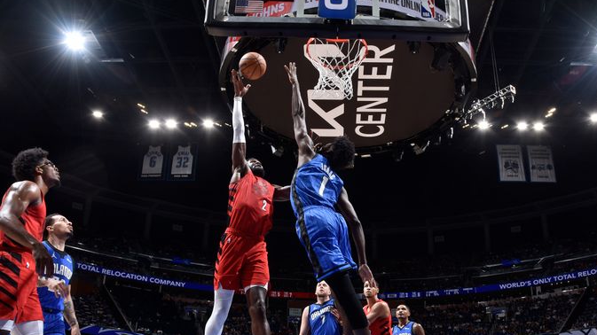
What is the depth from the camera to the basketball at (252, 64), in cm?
554.7
